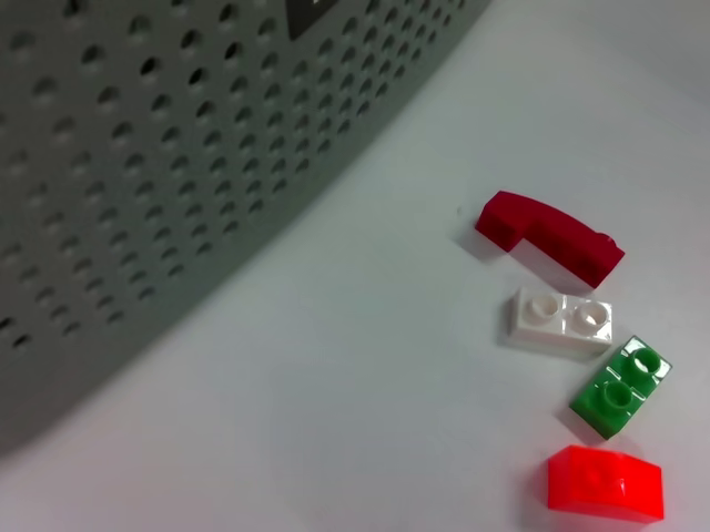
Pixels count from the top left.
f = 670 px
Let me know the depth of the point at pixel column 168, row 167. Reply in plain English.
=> As far as I can tell, the point at pixel column 168, row 167 is 0.156 meters from the camera.
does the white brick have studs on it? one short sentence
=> Yes, two studs are visible on top.
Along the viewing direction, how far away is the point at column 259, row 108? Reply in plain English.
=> The point at column 259, row 108 has a depth from the camera of 0.169 meters.
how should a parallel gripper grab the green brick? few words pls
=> Pinch across its long sides.
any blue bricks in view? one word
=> No
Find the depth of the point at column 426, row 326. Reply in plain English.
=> Relative to the camera, the point at column 426, row 326 sits at a depth of 0.232 meters.
